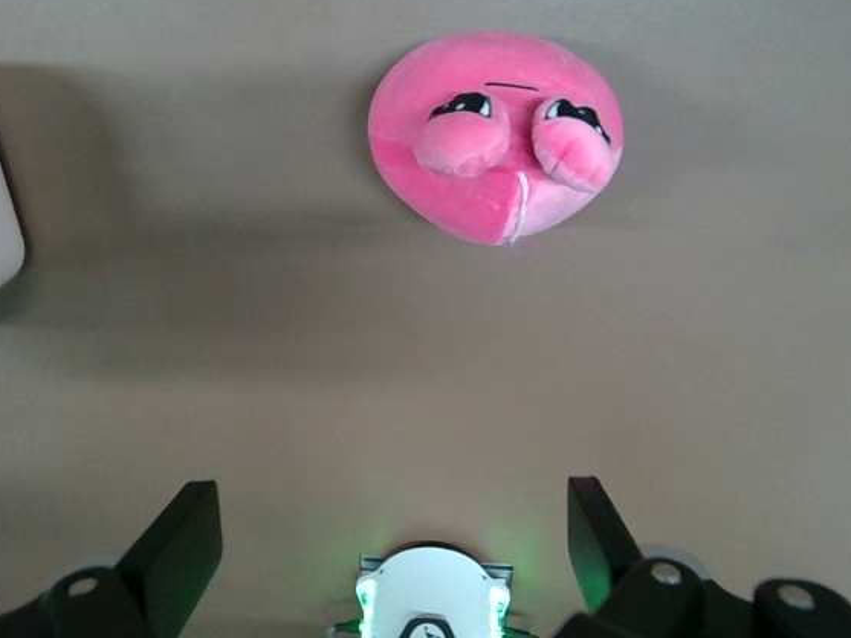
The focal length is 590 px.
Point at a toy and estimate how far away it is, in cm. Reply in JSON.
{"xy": [495, 127], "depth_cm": 32.3}
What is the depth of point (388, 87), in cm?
42.8
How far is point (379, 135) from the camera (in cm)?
42.9
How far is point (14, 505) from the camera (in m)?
0.721
